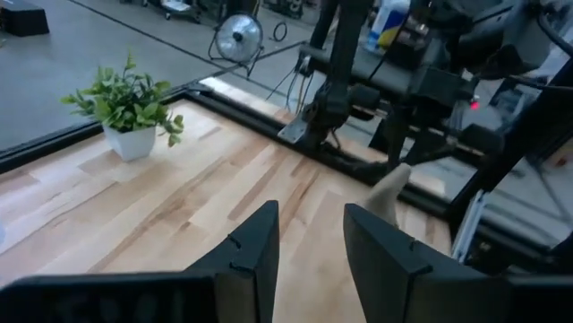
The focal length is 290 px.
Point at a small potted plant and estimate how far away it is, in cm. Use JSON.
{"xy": [120, 102], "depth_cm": 47.5}
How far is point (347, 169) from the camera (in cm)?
68.9
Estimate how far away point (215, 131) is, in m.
0.69
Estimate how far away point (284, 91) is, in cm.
311.8
